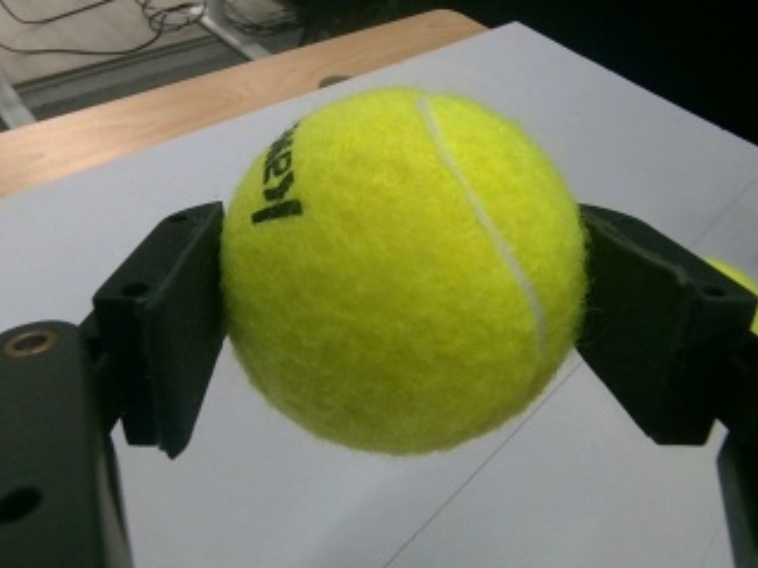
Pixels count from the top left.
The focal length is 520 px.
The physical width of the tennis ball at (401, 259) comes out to 0.06 m.
